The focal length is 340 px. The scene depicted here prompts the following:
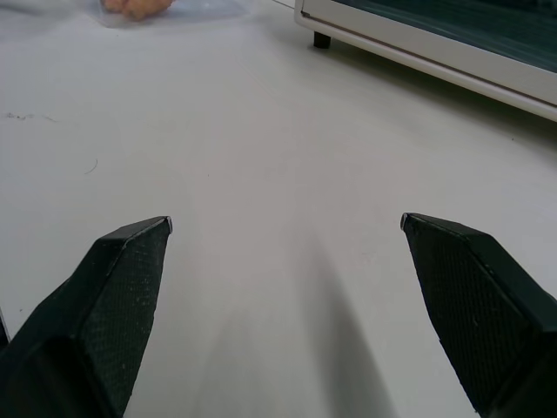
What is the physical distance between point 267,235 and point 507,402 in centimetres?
10.9

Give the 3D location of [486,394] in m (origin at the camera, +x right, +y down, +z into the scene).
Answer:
(0.041, 0.036, 0.065)

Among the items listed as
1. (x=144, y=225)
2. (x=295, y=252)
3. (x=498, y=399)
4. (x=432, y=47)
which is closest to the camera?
(x=498, y=399)

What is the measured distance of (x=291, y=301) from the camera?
13.2cm

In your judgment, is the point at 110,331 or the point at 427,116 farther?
the point at 427,116

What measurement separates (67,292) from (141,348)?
0.077 feet

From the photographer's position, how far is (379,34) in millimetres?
279

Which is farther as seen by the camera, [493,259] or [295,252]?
[295,252]

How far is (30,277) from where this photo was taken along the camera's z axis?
133mm

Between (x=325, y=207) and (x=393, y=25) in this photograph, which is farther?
(x=393, y=25)

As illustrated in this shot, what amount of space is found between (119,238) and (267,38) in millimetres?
354

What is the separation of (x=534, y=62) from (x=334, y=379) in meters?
0.25

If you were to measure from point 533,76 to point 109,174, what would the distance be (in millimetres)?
273

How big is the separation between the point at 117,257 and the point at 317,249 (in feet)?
0.32

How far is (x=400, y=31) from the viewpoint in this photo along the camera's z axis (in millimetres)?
268

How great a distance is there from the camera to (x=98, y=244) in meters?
0.07

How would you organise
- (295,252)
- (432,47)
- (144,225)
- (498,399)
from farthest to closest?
(432,47), (295,252), (144,225), (498,399)

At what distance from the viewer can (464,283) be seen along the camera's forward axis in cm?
7.1

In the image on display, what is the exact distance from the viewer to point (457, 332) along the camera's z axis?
0.07 metres

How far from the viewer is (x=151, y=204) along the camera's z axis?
0.547 feet

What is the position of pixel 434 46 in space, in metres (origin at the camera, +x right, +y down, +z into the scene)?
(0.121, -0.121, 0.257)

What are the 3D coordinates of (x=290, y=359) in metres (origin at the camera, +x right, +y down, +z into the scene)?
(0.006, 0.051, 0.115)

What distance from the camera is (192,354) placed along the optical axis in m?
0.11
